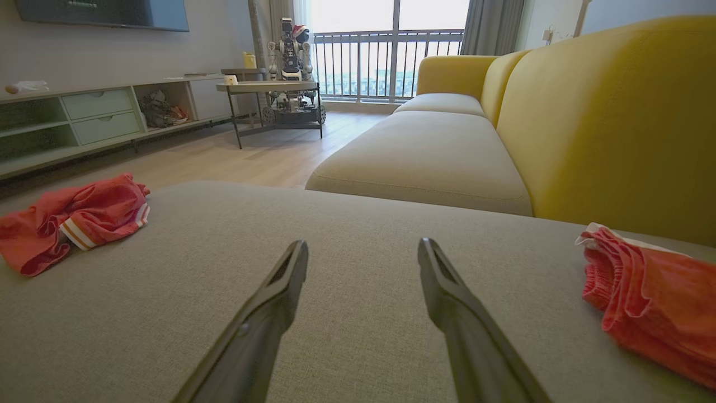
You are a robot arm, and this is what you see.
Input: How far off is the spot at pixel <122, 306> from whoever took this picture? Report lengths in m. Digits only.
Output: 0.27
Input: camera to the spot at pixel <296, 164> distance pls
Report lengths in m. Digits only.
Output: 1.85
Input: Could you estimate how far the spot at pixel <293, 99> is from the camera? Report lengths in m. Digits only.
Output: 3.01
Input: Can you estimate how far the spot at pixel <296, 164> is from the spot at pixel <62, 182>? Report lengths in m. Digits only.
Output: 1.43
